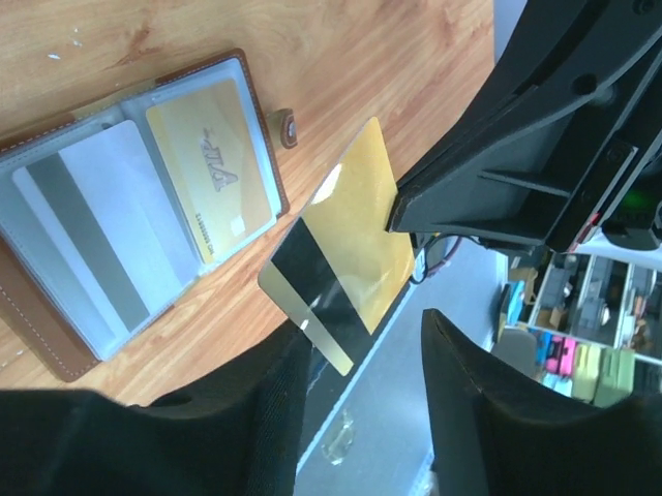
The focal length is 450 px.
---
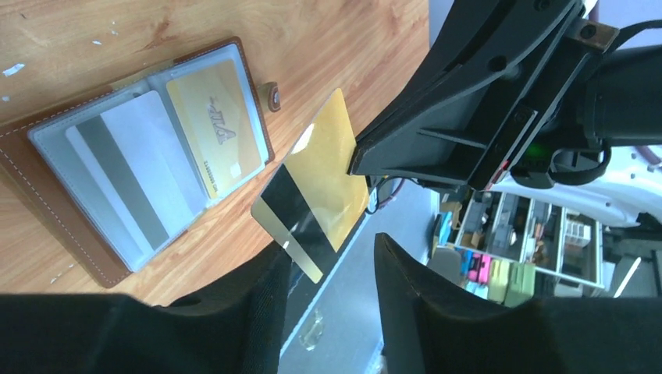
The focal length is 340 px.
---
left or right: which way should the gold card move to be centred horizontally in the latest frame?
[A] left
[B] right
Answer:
B
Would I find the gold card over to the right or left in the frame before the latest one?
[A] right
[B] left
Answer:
B
